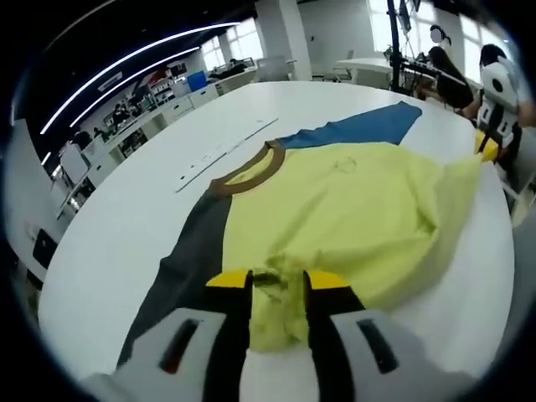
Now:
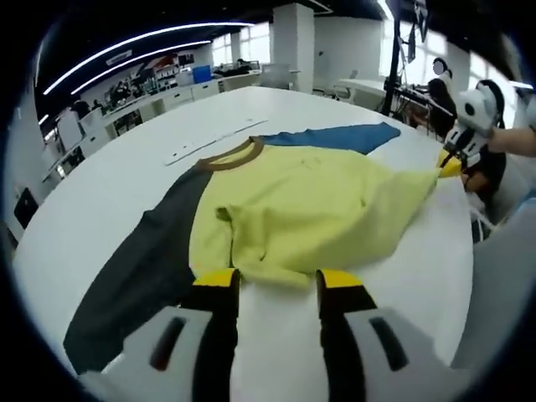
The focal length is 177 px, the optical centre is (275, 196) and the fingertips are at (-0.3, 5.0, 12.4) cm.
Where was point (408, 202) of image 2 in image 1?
[461, 198]
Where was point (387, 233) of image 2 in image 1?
[448, 242]
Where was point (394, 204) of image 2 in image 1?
[451, 205]
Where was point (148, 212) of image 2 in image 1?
[165, 259]
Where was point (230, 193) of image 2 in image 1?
[259, 221]
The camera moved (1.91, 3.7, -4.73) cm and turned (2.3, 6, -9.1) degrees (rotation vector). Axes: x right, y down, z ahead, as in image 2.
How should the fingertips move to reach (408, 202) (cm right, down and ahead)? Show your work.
Match in image 1: (461, 198)
Lens distortion: too large to triangulate
Depth by eye ≈ 19.3 cm
Right of the camera ≈ 18.3 cm
Down from the camera ≈ 0.8 cm
Offset = (right, down, depth) - fingertips = (18.3, 0.8, 19.3) - (-0.3, 5.0, 12.4) = (18.6, -4.2, 6.9) cm
Between the fingers? no
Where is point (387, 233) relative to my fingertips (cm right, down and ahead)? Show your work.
Match in image 1: (448, 242)
Lens distortion: too large to triangulate
Depth by eye ≈ 17.2 cm
Right of the camera ≈ 13.0 cm
Down from the camera ≈ 4.2 cm
Offset = (right, down, depth) - fingertips = (13.0, 4.2, 17.2) - (-0.3, 5.0, 12.4) = (13.3, -0.8, 4.8) cm
Between the fingers? no
